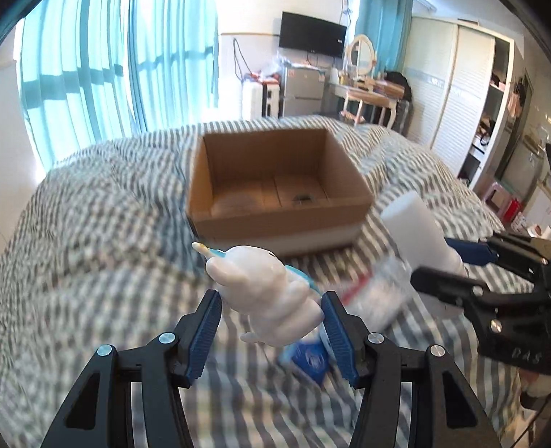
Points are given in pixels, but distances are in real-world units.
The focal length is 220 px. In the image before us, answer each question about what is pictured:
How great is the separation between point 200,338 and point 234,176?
355 millimetres

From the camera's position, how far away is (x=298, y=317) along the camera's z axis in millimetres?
105

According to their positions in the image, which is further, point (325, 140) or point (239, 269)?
point (325, 140)

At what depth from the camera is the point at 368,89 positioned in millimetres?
1934

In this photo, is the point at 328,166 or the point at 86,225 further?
the point at 328,166

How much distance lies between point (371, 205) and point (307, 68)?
2004 mm

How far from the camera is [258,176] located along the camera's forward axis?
1.363 ft

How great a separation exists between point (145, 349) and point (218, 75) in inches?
94.53

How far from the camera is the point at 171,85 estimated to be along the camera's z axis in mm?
1762

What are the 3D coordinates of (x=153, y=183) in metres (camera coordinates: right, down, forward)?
(-0.228, -0.079, 0.369)

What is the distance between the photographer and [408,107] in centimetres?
205.3

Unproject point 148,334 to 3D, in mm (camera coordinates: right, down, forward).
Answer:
(-102, 87, 140)

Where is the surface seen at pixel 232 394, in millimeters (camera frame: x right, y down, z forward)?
(-33, 131, 133)

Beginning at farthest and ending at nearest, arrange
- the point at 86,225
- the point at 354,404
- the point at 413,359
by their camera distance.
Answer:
1. the point at 86,225
2. the point at 354,404
3. the point at 413,359

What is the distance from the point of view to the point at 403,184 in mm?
392

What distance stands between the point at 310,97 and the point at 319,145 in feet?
6.034

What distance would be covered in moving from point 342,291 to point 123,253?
0.265 m

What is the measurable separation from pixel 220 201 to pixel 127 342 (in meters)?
0.266

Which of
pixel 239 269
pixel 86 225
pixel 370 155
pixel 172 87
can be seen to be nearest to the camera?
pixel 239 269

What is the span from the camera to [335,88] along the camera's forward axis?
1.976 meters

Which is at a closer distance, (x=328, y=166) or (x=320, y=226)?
(x=320, y=226)

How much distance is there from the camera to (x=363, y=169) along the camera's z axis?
0.453 metres

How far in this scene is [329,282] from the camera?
0.279 metres
